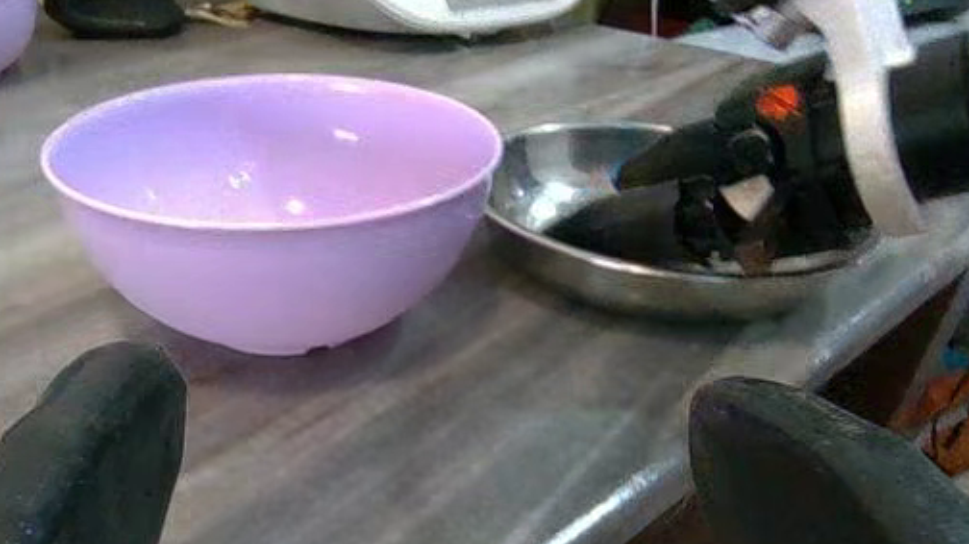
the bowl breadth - 0.116 m
